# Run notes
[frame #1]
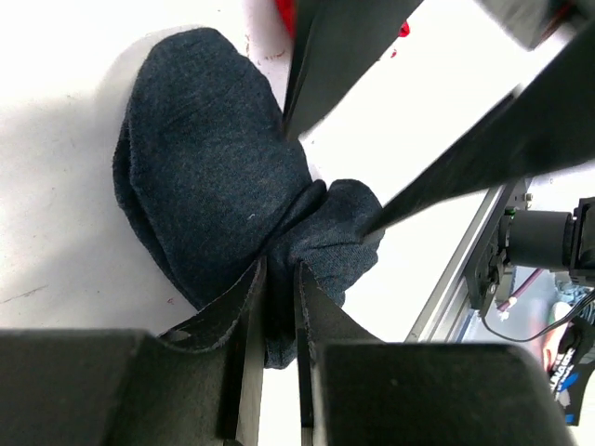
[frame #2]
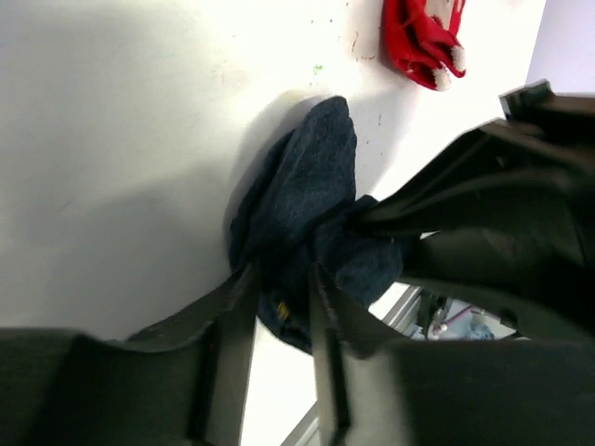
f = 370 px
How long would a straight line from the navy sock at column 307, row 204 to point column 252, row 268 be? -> 42 millimetres
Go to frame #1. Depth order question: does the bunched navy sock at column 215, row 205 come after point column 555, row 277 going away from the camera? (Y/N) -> N
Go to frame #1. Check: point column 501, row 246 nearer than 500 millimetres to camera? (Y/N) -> Y
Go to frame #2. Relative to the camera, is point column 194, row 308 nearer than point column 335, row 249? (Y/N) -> Y
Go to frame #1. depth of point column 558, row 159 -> 70 millimetres
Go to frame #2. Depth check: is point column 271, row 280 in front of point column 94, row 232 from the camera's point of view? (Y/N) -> N
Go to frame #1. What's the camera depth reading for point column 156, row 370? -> 41 millimetres
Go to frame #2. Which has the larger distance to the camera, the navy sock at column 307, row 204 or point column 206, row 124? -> The navy sock at column 307, row 204
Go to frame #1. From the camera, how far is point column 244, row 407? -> 83 millimetres
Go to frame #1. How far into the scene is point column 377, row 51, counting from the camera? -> 132 millimetres
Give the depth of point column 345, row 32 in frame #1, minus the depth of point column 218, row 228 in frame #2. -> -23 millimetres
